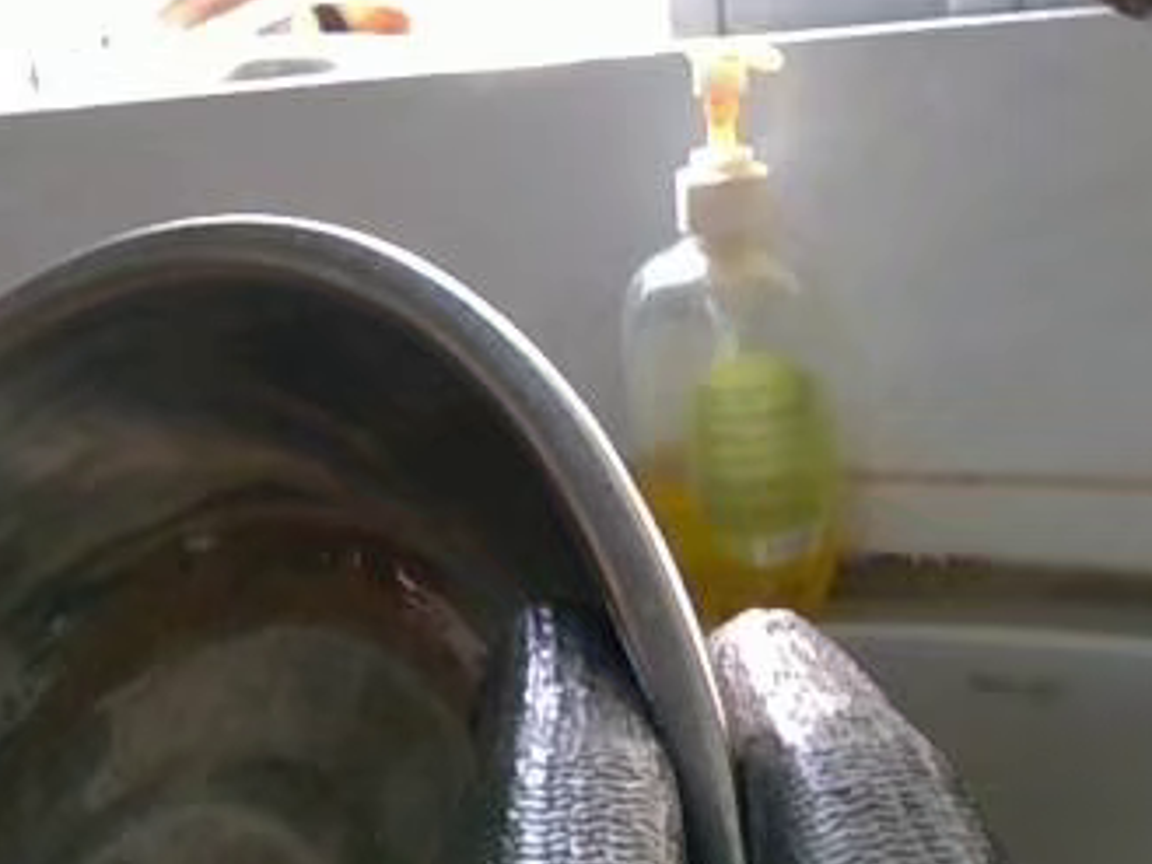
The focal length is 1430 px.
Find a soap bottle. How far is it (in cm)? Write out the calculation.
Position in the image: (726, 351)
Edge pixels: (625, 341), (820, 319)
Size in pixels = sqrt((820 - 625)**2 + (341 - 319)**2) = 196 px
Physical size ~ 6.5 cm
Distance = focal length * physical size / size in pixels = 1430 * 6.5 / 196 = 47.4 cm
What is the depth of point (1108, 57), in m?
0.451
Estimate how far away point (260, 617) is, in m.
0.166
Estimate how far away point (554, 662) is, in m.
0.083
